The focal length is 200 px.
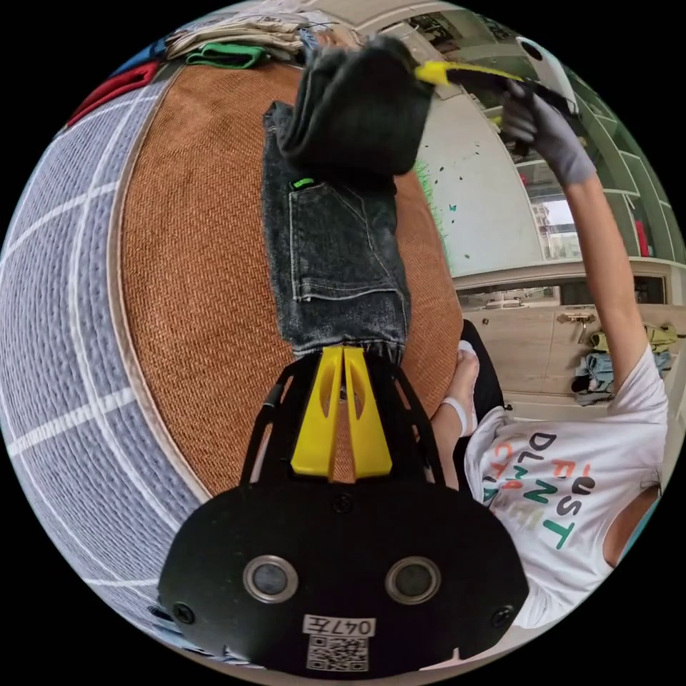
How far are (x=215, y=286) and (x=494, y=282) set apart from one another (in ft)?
7.34

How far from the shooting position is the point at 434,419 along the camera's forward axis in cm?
57.7

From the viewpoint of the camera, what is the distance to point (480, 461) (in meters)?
0.59

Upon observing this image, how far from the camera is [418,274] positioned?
0.53 meters

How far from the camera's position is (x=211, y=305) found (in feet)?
0.67

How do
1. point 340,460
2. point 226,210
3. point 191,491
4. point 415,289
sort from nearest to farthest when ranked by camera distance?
point 191,491 → point 226,210 → point 340,460 → point 415,289

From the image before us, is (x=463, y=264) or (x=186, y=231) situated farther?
(x=463, y=264)

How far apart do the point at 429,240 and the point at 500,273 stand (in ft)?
5.09

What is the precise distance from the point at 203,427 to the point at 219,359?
0.09 m

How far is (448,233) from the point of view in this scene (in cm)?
162.9

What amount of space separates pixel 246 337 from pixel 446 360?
0.61 meters

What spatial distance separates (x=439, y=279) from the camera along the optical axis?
2.066 ft

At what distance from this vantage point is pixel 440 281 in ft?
2.08

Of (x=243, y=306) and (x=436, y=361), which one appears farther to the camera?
(x=436, y=361)

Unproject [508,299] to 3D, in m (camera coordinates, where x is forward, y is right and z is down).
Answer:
(1.553, 1.608, -0.468)

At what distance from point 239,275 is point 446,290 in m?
0.68

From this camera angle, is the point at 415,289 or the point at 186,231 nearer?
the point at 186,231

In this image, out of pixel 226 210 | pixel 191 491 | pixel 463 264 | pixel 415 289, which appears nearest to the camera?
pixel 191 491

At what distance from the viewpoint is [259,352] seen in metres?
0.24

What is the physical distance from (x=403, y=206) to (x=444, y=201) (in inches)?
63.18

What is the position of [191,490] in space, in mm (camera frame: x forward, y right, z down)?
(162, -190, 176)

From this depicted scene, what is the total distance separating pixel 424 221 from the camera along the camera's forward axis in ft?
1.99

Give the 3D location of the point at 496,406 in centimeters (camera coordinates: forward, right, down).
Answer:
(74.4, 69.7, 27.4)
